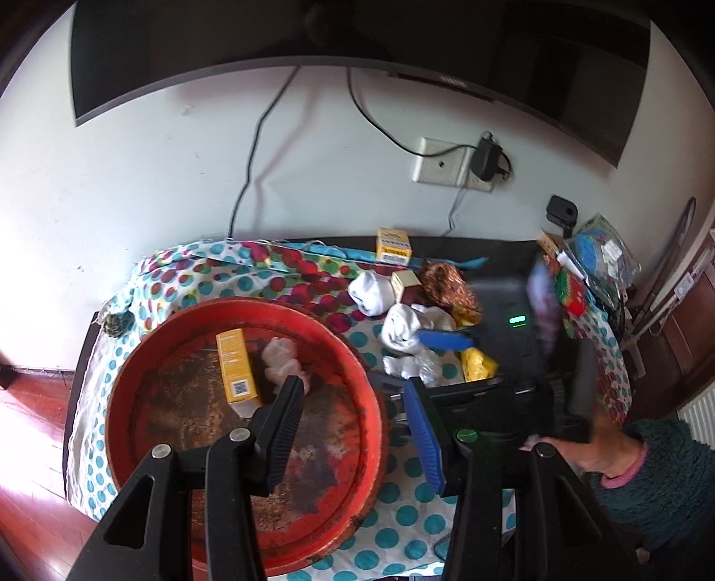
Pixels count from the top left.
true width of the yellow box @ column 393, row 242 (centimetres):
5.5
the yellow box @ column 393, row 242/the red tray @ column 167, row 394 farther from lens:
yellow box
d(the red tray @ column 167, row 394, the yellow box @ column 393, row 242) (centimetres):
39.5
